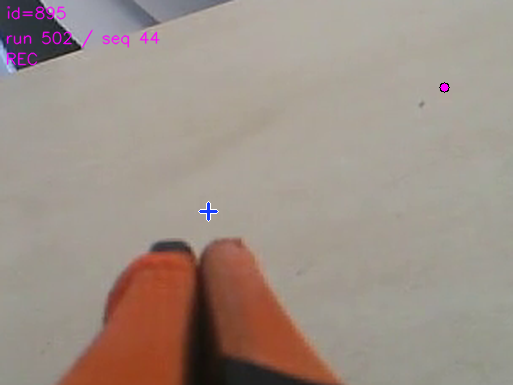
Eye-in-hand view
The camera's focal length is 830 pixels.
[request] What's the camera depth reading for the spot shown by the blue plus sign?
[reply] 45.1 cm
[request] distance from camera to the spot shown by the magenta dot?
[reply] 47.8 cm
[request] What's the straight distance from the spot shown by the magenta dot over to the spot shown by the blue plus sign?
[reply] 15.3 cm
